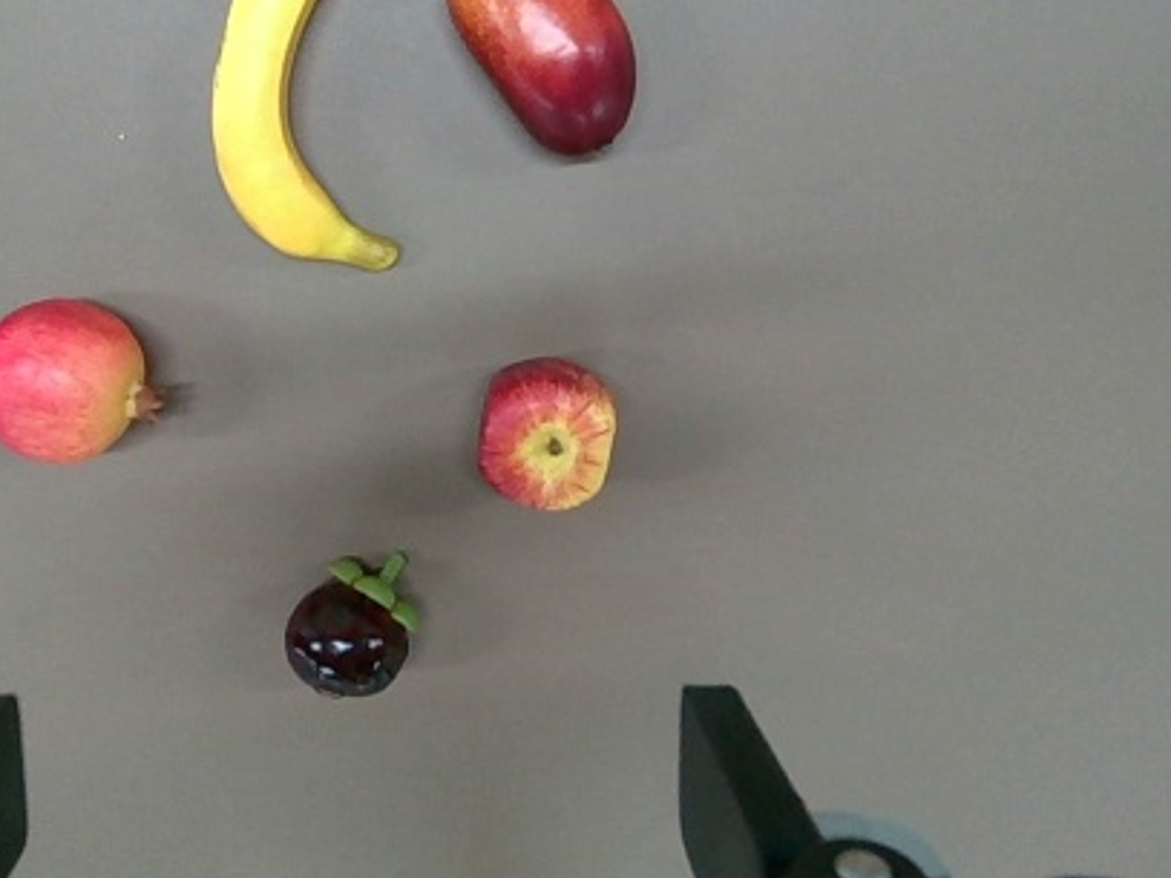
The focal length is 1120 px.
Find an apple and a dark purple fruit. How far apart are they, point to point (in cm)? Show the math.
Apple: pixel (550, 413), depth ≈ 50.3 cm
Dark purple fruit: pixel (346, 628), depth ≈ 54.0 cm
Offset across the image ≈ 14.4 cm
Depth offset = 54.0 - 50.3 = 3.7 cm
Straight-line distance = √(offset across the image² + depth offset²) = √(14.4² + 3.7²) = 14.9 cm
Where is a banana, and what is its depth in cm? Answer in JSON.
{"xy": [269, 182], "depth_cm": 51.1}
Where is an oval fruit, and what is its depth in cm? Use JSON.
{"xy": [539, 21], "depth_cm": 47.5}
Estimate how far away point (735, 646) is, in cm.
58.6
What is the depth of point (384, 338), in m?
0.558
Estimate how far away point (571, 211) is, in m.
0.544
